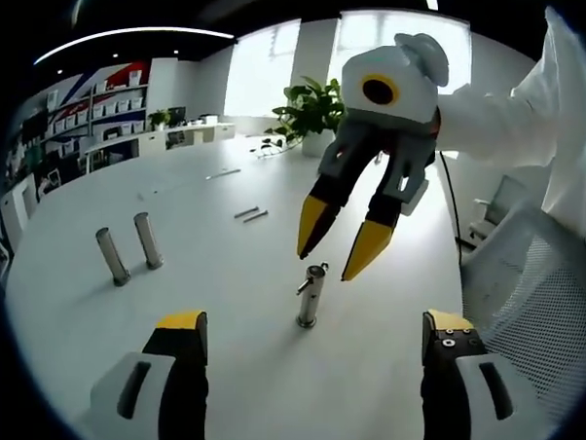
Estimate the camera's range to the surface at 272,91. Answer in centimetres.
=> 297.7 cm or so.
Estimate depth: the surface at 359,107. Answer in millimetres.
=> I'd say 139 mm.
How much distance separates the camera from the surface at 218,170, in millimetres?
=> 552 mm.
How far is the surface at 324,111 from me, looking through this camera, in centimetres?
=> Approximately 74.5 cm.
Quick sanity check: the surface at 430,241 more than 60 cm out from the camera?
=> nope
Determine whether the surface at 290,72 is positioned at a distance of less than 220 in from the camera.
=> yep
